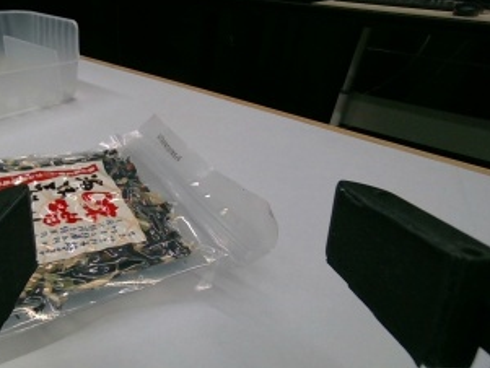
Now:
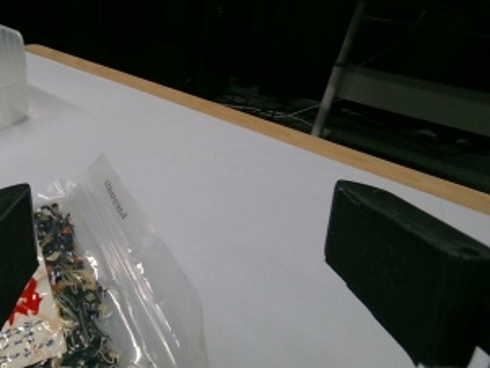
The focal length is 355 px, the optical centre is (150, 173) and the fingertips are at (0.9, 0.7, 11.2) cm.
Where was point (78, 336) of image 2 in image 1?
[156, 230]
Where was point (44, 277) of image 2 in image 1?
[117, 193]
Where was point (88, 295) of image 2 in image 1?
[157, 207]
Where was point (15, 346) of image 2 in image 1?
[101, 234]
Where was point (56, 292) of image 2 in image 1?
[129, 204]
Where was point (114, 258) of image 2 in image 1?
[176, 185]
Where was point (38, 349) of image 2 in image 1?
[122, 236]
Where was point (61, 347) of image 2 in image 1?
[141, 237]
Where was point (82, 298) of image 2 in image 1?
[152, 208]
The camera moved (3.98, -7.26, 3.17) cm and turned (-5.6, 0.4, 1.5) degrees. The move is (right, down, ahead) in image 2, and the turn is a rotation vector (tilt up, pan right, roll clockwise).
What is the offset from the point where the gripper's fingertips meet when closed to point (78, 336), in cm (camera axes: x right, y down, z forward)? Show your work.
Match in image 1: (156, 230)
Lens distortion: small
Corrected for the turn = (156, 230) rotated by (5.6, -0.4, -1.5) degrees = (154, 195)
Parallax in y = 195 - 336 = -141 px
Pixels from centre = 195 - 173 = 22 px
Depth = (focal length * move down - pixels from centre * move ahead) / parallax = (355 * (-7.26) - 22 * 3.17) / (-141) = (-2577.3 - 69.74) / (-141) = -2647.04 / (-141) = 18.8 cm
Right of the camera = (x - centre x) * depth / focal length = (78 - 150) * 18.8 / 355 = -3.8 cm
Down from the camera = (y - centre y) * depth / focal length = (336 - 173) * 18.8 / 355 = 8.6 cm
Offset = (right, down, depth) - fingertips = (-3.8, 8.6, 18.8) - (0.9, 0.7, 11.2) = (-4.7, 7.9, 7.6) cm
Is that point where the fingertips would close? no
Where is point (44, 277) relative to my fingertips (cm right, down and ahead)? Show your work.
Match in image 1: (117, 193)
Lens distortion: small
Corrected for the turn = (117, 193) rotated by (5.6, -0.4, -1.5) degrees = (115, 159)
Parallax in y = 159 - 277 = -118 px
Pixels from centre = 159 - 173 = -14 px
Depth = (focal length * move down - pixels from centre * move ahead) / parallax = (355 * (-7.26) - (-14) * 3.17) / (-118) = (-2577.3 - (-44.38)) / (-118) = -2532.92 / (-118) = 21.5 cm
Right of the camera = (x - centre x) * depth / focal length = (44 - 150) * 21.5 / 355 = -6.4 cm
Down from the camera = (y - centre y) * depth / focal length = (277 - 173) * 21.5 / 355 = 6.3 cm
Offset = (right, down, depth) - fingertips = (-6.4, 6.3, 21.5) - (0.9, 0.7, 11.2) = (-7.3, 5.6, 10.3) cm
Is that point where the fingertips would close? no
